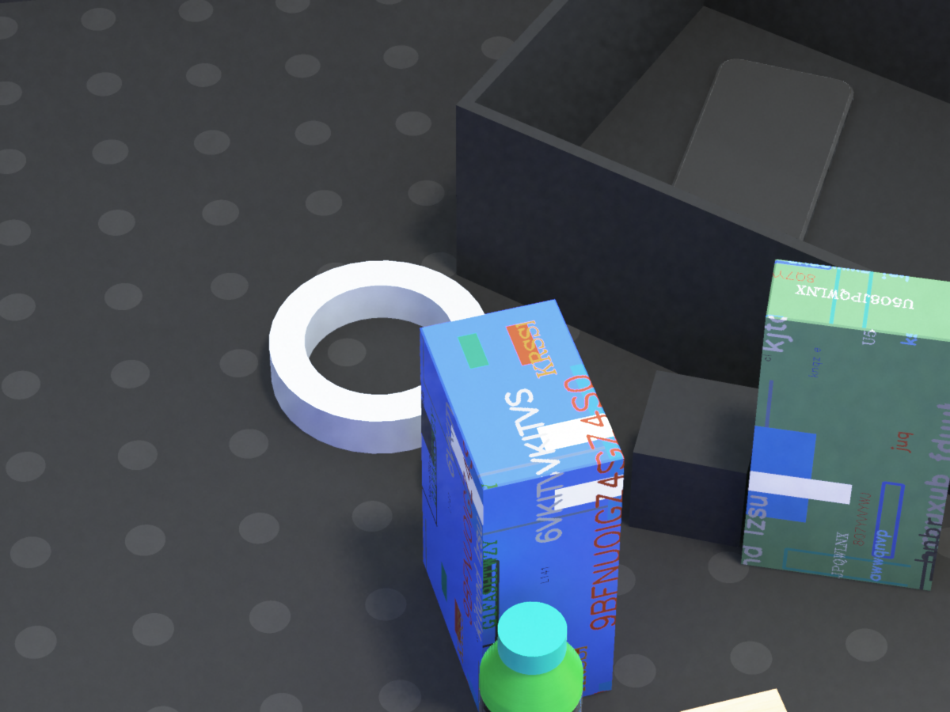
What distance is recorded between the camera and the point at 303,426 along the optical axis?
1.578m

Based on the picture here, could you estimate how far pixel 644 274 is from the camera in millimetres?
1573

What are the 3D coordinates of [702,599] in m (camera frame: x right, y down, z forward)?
(0.108, 0.116, 1.509)

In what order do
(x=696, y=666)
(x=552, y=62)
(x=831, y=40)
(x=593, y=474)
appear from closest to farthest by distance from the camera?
1. (x=593, y=474)
2. (x=696, y=666)
3. (x=552, y=62)
4. (x=831, y=40)

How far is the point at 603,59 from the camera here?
1699mm

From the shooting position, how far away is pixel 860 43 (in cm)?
175.2

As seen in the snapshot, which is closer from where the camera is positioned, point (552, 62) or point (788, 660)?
point (788, 660)

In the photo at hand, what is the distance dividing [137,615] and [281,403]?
0.479 feet

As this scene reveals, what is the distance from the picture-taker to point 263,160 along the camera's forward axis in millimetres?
1715

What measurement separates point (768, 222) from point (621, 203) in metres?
0.145

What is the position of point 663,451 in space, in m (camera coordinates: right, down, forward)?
(0.089, 0.045, 1.500)

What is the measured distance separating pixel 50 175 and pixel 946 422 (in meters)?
0.539

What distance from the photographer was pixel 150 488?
1556 mm

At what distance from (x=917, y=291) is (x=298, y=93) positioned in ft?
1.535

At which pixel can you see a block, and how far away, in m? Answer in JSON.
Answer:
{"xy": [693, 459], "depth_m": 1.497}

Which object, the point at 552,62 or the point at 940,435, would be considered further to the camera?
the point at 552,62

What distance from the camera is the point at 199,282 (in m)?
1.652

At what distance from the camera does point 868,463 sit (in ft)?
4.773
